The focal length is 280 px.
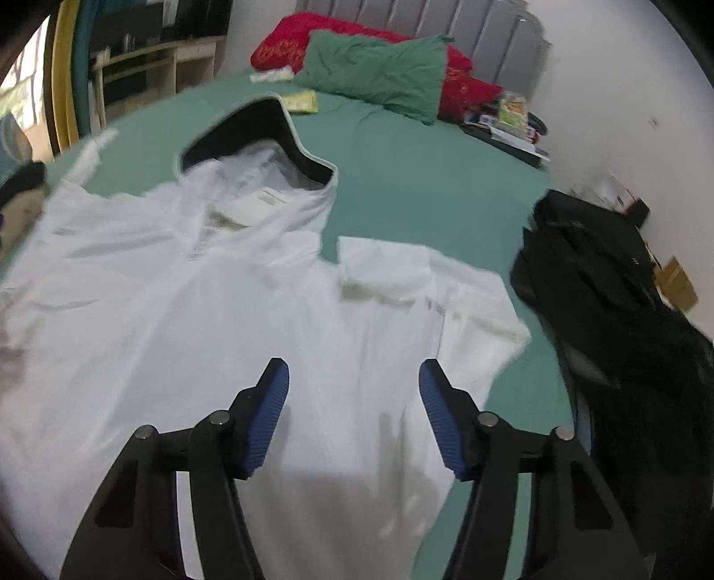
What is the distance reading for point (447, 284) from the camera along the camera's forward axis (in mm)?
253

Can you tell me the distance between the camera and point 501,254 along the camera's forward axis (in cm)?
34.1

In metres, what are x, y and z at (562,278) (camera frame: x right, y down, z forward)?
(0.249, -0.021, 0.261)

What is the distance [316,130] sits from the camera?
490mm

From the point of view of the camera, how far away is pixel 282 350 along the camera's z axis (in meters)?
0.188

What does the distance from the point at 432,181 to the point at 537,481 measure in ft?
1.518

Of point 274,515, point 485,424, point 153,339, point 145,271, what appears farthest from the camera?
point 145,271

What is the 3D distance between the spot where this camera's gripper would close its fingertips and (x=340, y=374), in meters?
0.063

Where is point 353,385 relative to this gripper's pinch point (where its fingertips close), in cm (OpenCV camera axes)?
(-0.3, 2.6, 5.6)

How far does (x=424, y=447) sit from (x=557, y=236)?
1.108ft

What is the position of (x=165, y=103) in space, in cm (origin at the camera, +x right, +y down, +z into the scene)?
(-62.0, -62.6, 56.2)

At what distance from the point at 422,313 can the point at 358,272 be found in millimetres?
67

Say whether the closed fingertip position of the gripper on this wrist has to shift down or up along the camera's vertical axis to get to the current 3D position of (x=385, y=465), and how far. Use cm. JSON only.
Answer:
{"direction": "down", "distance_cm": 7.2}

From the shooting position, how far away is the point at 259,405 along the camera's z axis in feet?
0.272

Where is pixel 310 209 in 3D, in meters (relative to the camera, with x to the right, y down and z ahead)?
(-0.048, -0.093, 0.280)

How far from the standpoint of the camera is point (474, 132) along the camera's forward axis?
2.627 feet

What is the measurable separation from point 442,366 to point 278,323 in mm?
130

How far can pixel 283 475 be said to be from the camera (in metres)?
0.137

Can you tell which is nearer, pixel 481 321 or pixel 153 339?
pixel 153 339

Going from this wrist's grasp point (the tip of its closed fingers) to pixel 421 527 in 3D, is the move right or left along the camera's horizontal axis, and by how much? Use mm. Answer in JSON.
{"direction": "right", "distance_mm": 40}

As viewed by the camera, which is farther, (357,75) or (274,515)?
(357,75)

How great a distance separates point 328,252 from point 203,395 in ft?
0.573

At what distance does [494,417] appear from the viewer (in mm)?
74

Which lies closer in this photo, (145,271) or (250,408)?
(250,408)

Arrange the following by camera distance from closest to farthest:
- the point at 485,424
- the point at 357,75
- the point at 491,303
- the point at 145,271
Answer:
the point at 485,424
the point at 145,271
the point at 491,303
the point at 357,75

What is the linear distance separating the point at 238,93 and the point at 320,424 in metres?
0.979

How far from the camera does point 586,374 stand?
198mm
